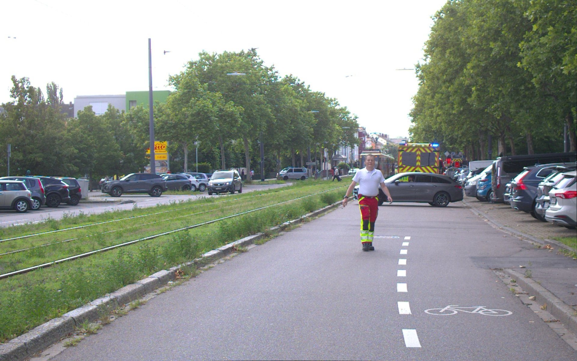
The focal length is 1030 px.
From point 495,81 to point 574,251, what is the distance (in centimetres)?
2724

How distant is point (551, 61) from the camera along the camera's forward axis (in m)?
30.6

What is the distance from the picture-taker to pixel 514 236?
23.1 m

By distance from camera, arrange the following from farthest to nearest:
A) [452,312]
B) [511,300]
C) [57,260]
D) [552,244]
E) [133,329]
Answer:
1. [552,244]
2. [57,260]
3. [511,300]
4. [452,312]
5. [133,329]

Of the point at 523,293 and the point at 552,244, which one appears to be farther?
the point at 552,244

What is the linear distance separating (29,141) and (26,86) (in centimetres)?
476

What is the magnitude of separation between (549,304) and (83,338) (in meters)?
5.22

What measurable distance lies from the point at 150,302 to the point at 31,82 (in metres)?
63.0

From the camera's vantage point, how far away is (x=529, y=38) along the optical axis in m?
34.3

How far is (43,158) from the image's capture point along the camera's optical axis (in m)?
67.5

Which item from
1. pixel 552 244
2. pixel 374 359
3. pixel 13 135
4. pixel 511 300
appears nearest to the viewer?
pixel 374 359

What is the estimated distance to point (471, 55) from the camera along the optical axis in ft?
152

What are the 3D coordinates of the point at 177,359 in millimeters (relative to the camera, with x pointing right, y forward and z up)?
(-850, 7993, -1410)

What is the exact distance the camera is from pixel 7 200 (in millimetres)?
44541

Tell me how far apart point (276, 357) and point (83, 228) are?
1874cm

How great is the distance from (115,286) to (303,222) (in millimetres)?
16127

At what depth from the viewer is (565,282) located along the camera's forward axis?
42.3ft

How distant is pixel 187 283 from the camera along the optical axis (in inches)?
512

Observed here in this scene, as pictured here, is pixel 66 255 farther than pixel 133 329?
Yes

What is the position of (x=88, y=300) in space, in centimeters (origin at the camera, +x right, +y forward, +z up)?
(-198, 1030, -123)

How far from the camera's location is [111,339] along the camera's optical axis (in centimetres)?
895

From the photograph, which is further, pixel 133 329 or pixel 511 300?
pixel 511 300

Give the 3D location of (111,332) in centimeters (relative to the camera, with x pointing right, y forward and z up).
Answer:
(-155, 910, -137)
